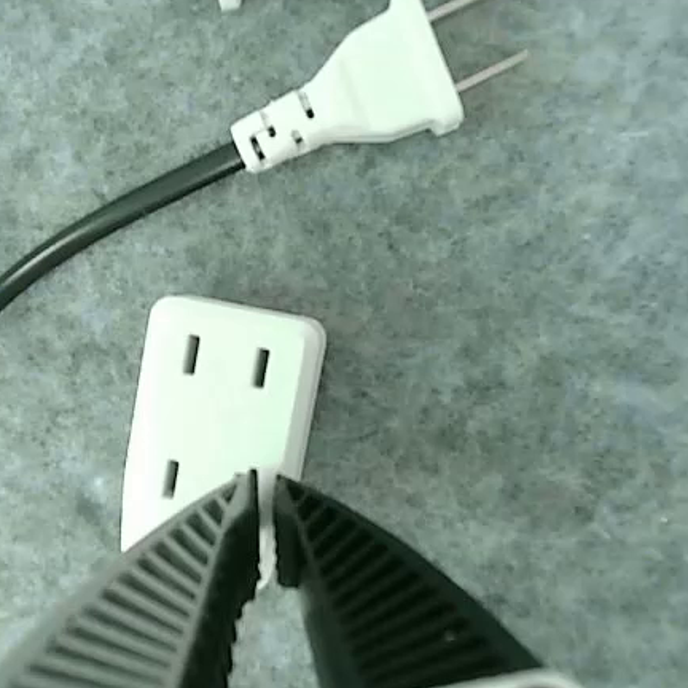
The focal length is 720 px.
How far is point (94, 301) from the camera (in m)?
0.143
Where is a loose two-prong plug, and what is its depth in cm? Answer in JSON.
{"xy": [360, 94], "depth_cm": 12.4}
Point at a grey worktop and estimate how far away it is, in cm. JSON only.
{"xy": [591, 309], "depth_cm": 13.4}
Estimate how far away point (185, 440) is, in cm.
12.4
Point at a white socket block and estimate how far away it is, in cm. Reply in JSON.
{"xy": [226, 405], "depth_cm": 12.2}
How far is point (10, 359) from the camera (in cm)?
14.6
